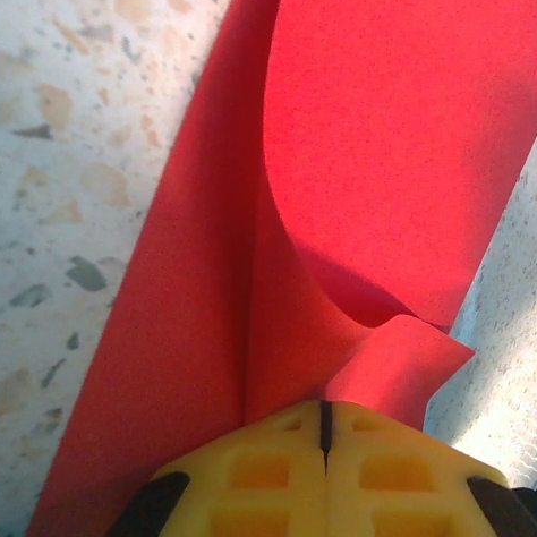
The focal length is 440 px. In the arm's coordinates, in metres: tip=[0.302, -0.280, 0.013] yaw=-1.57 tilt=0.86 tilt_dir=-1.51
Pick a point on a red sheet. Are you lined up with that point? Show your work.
Red sheet: at (402, 109)
Where the gripper would land if it went straight down: (315, 419)
Error right in the picture: about 0.025 m
Error up in the picture: about 0.061 m
Picture right, in the arm's axes = (cos(yaw), sin(yaw)) = (cos(-1.57), sin(-1.57)) = (0.001, -1.000)
Picture up, in the arm's axes = (-sin(yaw), cos(yaw)) = (1.000, 0.001)
Move = error right * picture right + error up * picture up = 0.025 * (0.001, -1.000) + 0.061 * (1.000, 0.001) = (0.061, -0.025) m
Goal = tip + move = (0.302, -0.280) + (0.061, -0.025) = (0.363, -0.305) m
Length of the move = sqrt(0.061^2 + (-0.025)^2) = 0.066 m
Lined up (within 0.02 m)? 0.066 >= 0.02, so no
